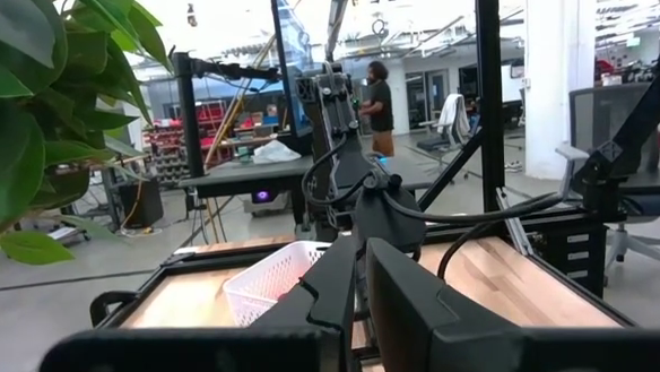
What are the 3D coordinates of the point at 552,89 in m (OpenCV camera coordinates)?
(2.185, -0.945, 3.601)

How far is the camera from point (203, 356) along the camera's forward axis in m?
0.035

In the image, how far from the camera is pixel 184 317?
0.604 meters

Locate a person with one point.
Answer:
(380, 101)

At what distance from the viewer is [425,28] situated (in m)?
4.793

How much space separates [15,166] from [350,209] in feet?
1.041

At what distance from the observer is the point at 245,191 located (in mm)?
1137

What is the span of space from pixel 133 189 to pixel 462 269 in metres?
3.641

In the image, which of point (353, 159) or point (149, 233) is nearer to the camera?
point (353, 159)

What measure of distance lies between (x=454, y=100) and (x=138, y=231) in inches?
158.23

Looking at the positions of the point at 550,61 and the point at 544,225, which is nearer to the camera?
the point at 544,225

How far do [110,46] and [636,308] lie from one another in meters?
2.376

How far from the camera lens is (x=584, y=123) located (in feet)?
7.236

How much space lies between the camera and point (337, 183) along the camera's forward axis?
0.427 meters

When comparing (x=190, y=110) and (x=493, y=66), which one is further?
(x=190, y=110)

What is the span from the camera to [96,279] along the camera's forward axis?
2.821m

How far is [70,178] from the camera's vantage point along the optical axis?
0.179m

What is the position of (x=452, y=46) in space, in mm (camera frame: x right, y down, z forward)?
(1616, -1833, 4837)
